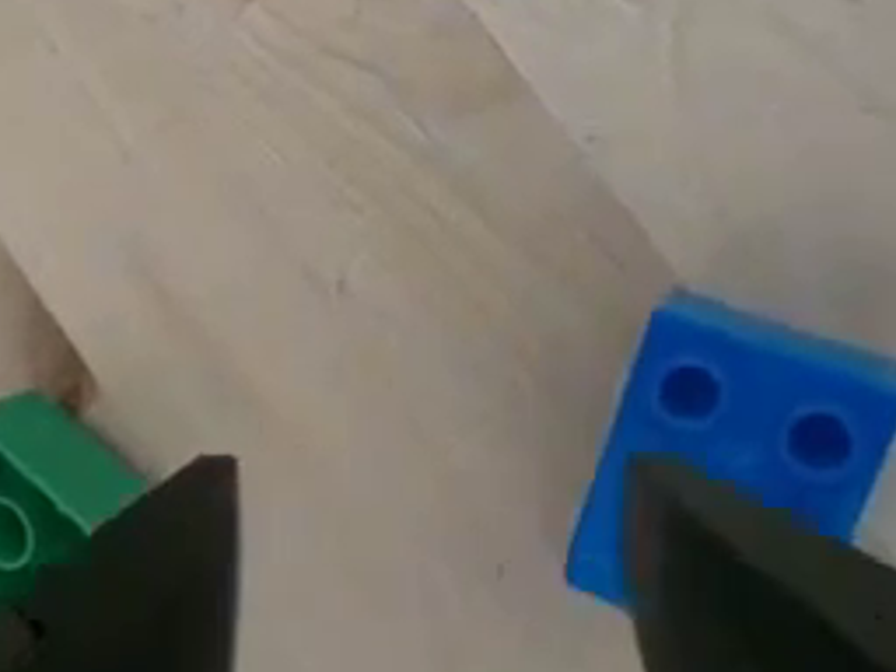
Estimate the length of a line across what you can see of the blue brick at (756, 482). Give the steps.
Real span: about 3.1 cm
Endpoints: (612, 432), (859, 518)
Span in the image = sqrt((859 - 612)^2 + (518 - 432)^2) = 262 px
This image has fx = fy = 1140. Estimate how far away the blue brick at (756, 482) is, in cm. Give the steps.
Depth = focal length * real span / span in the image = 1140 * 3.1 / 262 = 13.5 cm
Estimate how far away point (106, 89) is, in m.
0.196
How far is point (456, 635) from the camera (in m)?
0.184
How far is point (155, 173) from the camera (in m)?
0.195
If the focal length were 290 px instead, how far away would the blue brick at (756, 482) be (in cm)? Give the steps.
Depth = focal length * real span / span in the image = 290 * 3.1 / 262 = 3.4 cm
